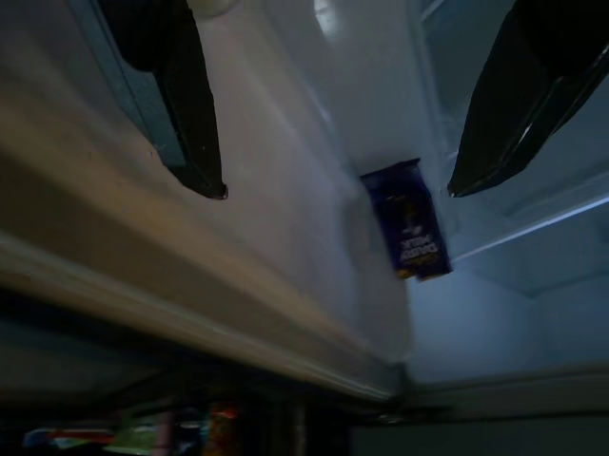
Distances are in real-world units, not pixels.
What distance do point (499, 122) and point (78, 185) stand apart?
4.48 inches

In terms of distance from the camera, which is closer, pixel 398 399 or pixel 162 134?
pixel 162 134

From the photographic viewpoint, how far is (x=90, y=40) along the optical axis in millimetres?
61

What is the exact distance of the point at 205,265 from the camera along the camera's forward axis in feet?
0.533

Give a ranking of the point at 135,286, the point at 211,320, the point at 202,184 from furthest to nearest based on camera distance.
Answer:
the point at 211,320 → the point at 135,286 → the point at 202,184

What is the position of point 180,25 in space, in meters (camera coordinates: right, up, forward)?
(-0.024, 0.040, 0.071)

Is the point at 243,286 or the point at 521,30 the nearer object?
the point at 521,30

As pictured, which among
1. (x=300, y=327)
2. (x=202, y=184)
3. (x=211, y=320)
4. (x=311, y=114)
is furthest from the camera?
(x=311, y=114)

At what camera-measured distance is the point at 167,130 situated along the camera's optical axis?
75 millimetres

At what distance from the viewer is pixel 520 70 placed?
0.075m

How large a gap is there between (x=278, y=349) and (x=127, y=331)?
0.102m

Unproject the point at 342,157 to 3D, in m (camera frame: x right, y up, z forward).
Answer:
(0.043, 0.089, 0.437)

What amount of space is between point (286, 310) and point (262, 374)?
43 millimetres

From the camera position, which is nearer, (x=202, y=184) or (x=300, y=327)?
(x=202, y=184)

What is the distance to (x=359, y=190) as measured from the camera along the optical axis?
46.9 cm

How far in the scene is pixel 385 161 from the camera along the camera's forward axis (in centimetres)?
43.9

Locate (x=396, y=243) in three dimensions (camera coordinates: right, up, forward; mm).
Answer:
(109, -11, 451)

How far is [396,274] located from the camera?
0.449 metres

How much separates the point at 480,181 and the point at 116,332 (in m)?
0.129

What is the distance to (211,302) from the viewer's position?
0.164 meters

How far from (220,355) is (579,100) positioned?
167 millimetres

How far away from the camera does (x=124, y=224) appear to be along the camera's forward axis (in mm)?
125

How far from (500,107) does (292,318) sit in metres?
0.180
